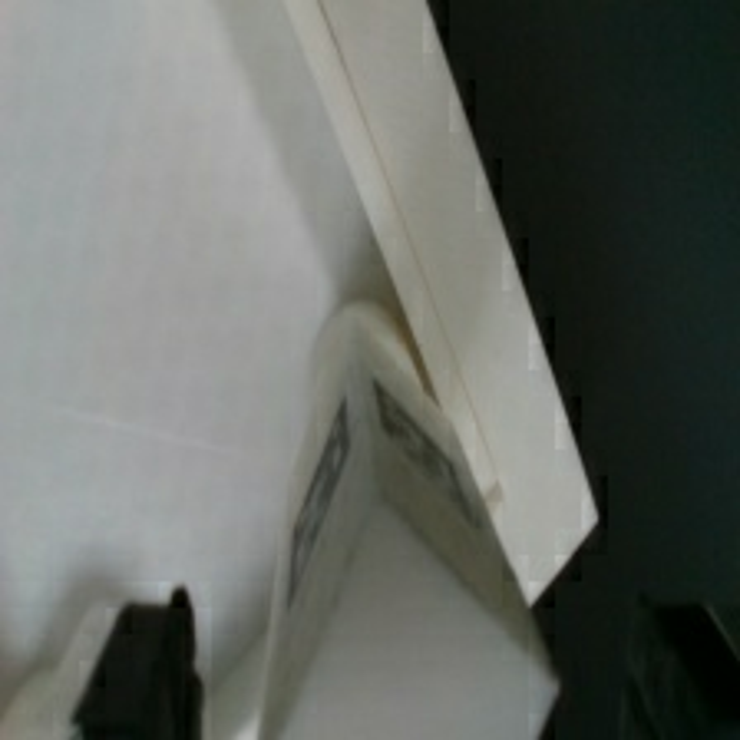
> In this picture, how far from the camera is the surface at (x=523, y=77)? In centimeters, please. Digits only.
15.7
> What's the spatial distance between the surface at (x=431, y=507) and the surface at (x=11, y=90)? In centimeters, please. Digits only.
13.7
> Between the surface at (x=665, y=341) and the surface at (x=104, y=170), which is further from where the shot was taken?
surface at (x=665, y=341)
